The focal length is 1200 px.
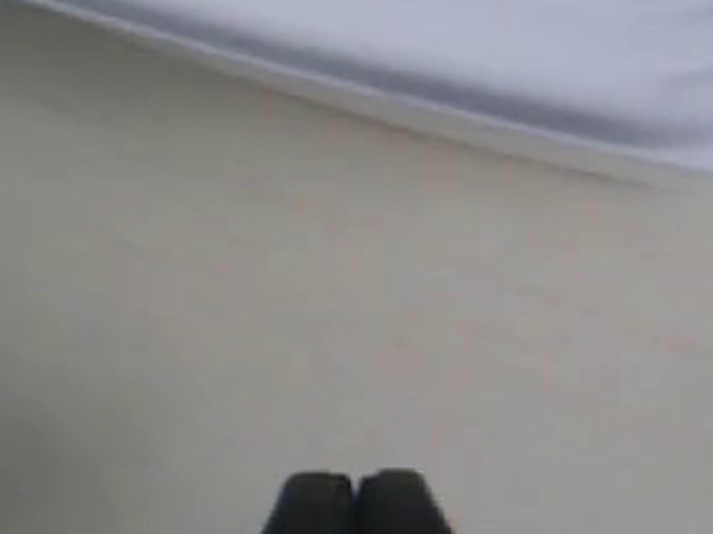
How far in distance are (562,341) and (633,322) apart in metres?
0.011

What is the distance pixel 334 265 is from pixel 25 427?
0.065 m

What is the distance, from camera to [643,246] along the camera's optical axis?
181mm

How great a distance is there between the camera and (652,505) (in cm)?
17.5

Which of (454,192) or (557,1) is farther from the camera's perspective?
(454,192)

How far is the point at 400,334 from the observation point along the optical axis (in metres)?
0.193

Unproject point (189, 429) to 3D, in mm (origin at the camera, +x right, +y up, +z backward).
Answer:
(-28, -27, -204)

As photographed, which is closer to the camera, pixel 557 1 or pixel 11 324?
pixel 557 1

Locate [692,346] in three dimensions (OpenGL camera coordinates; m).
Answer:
(0.049, -0.011, -0.177)

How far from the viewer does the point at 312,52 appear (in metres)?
0.153

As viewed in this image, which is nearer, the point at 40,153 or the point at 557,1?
the point at 557,1

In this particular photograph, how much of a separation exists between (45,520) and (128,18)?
95 mm

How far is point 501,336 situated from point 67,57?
10.0cm

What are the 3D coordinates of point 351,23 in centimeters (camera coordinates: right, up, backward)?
(-0.1, 3.0, -14.9)

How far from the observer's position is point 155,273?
0.695 feet

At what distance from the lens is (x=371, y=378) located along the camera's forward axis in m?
0.194

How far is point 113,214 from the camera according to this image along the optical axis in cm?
21.7

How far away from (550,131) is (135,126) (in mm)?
98

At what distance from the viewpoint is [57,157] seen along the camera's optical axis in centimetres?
22.3

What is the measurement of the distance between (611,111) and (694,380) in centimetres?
5.6

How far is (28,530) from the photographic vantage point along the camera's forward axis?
21.3 centimetres
